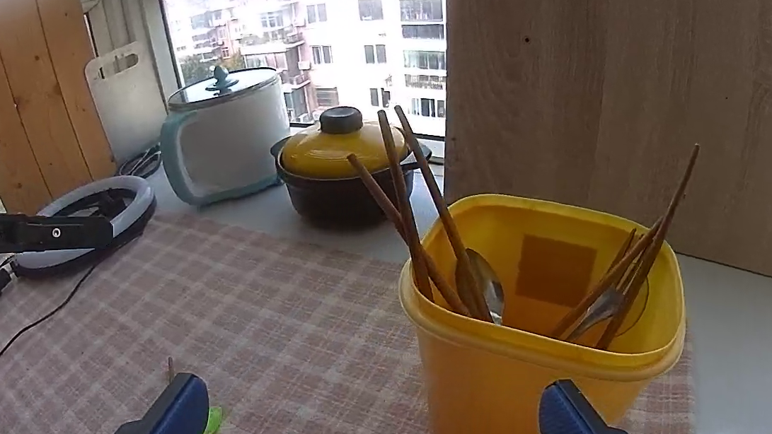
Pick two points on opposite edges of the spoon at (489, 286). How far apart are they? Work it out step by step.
True size ~ 4.9 cm
Edges: (472, 248), (503, 315)
Size in pixels = sqrt((503 - 472)**2 + (315 - 248)**2) = 74 px
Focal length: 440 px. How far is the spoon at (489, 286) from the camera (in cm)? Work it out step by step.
Distance from the camera = focal length * true size / size in pixels = 440 * 4.9 / 74 = 29.1 cm
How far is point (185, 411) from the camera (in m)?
0.10
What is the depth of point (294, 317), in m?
0.40
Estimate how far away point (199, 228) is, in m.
0.54
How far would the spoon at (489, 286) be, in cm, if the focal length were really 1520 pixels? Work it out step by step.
Distance from the camera = focal length * true size / size in pixels = 1520 * 4.9 / 74 = 100.6 cm
